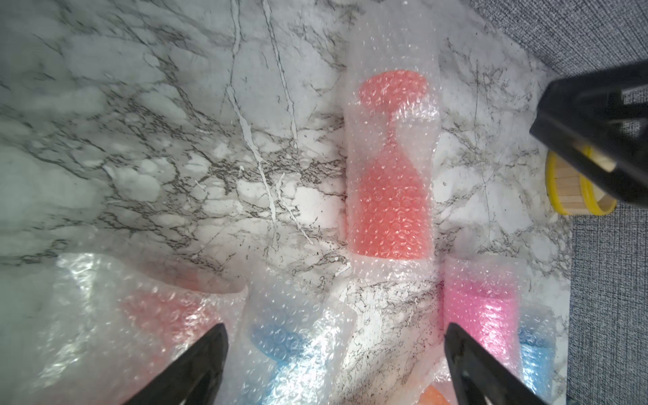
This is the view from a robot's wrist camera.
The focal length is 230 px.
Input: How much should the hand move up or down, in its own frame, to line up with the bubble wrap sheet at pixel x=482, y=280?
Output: Down: 0.113 m.
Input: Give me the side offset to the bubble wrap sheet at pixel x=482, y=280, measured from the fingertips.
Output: Right: 0.185 m.
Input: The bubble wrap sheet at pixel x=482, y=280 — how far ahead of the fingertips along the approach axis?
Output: 0.147 m.
